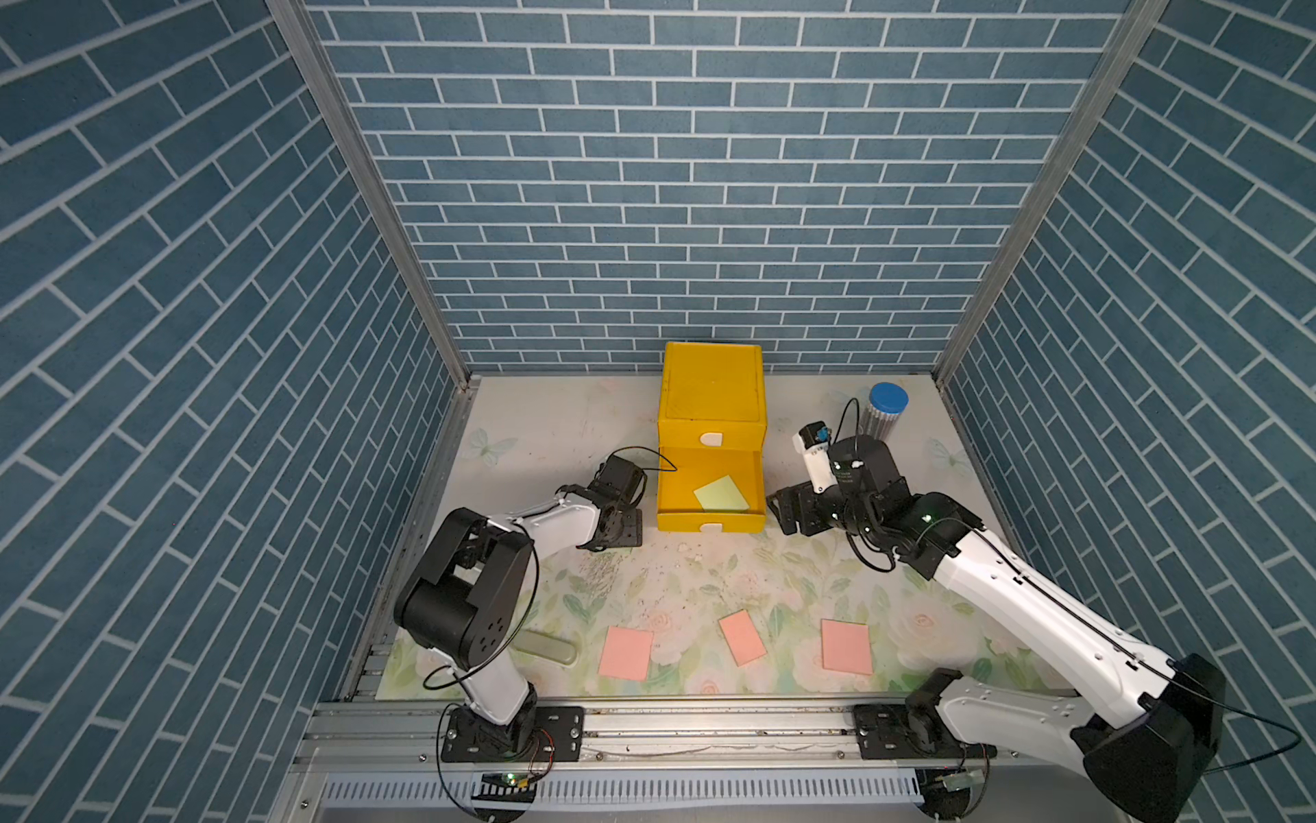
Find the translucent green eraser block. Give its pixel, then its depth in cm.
(563, 651), 80.0 cm
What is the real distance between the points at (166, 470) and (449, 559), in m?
0.348
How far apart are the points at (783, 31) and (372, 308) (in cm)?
82.7
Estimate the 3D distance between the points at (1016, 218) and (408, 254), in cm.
117.6
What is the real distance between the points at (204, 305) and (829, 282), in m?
1.010
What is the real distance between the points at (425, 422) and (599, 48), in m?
0.806
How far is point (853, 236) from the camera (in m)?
0.993
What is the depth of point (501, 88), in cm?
79.7
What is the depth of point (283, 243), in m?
0.711
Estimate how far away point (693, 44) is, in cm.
74.9
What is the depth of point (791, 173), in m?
0.900
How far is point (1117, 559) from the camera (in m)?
0.771
